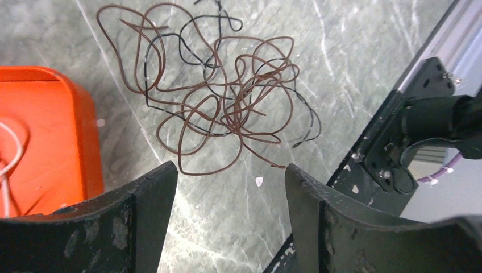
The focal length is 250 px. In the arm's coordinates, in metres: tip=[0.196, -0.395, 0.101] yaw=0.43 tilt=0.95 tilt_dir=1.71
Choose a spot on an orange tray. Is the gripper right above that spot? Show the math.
Orange tray: pixel (47, 109)
Spot straight below the gripper: (198, 156)
Gap right in the image ≈ -0.121 m
Gap up in the image ≈ 0.039 m
Image right, in the arm's axes = (cos(yaw), sin(yaw)) = (cos(0.43), sin(0.43)) = (0.909, 0.417)
Image up, in the arm's axes = (-sin(yaw), cos(yaw)) = (-0.417, 0.909)
Move = gap right * image right + gap up * image up = -0.121 * (0.909, 0.417) + 0.039 * (-0.417, 0.909) = (-0.126, -0.015) m
Target = tip + move = (0.196, -0.395) + (-0.126, -0.015) = (0.070, -0.410) m
Distance to move = sqrt((-0.126)^2 + (-0.015)^2) = 0.127 m
Lined up (within 0.02 m)? 0.127 >= 0.02, so no
